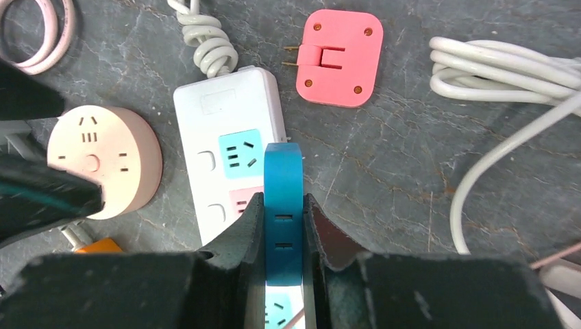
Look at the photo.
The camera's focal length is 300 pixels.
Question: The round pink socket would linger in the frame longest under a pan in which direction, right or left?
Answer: left

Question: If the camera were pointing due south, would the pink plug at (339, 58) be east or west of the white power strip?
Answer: west

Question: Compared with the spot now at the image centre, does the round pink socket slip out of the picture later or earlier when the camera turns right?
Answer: earlier

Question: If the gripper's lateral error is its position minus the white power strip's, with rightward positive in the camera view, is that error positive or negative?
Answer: positive

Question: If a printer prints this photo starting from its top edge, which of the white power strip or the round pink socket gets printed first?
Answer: the white power strip

